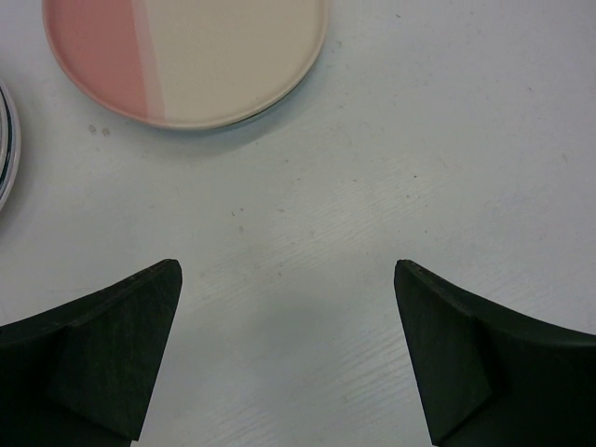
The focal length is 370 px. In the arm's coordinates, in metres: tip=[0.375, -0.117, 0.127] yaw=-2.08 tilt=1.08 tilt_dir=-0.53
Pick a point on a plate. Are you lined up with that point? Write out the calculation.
Plate: pixel (174, 64)
Where the gripper would land, going straight down: (289, 283)
Error right in the picture ≈ -0.091 m
Error up in the picture ≈ 0.174 m
Picture right, in the arm's axes = (cos(yaw), sin(yaw)) = (cos(-2.08), sin(-2.08)) = (-0.487, -0.873)
Picture up, in the arm's axes = (-sin(yaw), cos(yaw)) = (0.873, -0.487)
Move = error right × picture right + error up × picture up = -0.091 × (-0.487, -0.873) + 0.174 × (0.873, -0.487) = (0.196, -0.005) m
Goal = tip + move = (0.375, -0.117) + (0.196, -0.005) = (0.571, -0.122) m
Length of the move = √(0.196² + (-0.005)²) = 0.196 m
Lined up (within 0.02 m)? 0.196 ≥ 0.02, so no
